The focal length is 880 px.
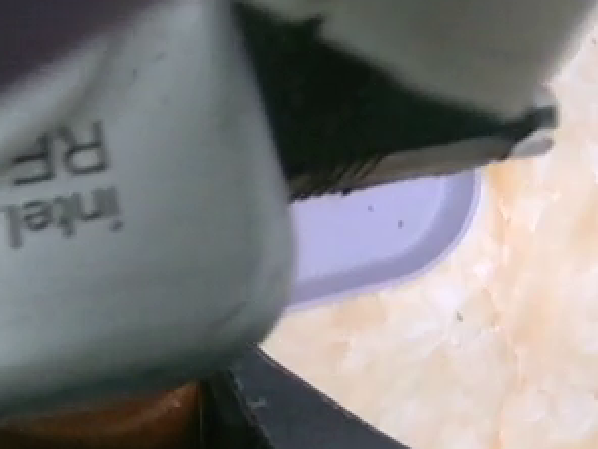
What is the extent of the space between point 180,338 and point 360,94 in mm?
16

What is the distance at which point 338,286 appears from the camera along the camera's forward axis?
0.34m

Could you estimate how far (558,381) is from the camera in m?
0.41

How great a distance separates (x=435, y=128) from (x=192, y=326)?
1.8cm

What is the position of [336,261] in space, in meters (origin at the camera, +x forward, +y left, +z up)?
(0.337, -0.012, -0.014)

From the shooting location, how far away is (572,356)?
15.92 inches

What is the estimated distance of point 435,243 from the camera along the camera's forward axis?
1.142ft

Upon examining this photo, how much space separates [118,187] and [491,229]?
0.33m

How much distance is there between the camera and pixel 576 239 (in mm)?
384

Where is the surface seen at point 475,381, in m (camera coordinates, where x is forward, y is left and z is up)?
(0.387, -0.070, -0.064)

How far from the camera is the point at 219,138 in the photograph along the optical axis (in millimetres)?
42

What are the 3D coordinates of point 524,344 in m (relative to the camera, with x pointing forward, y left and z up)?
(0.391, -0.089, -0.049)

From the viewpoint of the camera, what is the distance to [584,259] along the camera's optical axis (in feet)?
1.28

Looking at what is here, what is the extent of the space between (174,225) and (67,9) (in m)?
0.01

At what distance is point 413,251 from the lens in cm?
34.8

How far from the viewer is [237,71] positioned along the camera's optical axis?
43mm
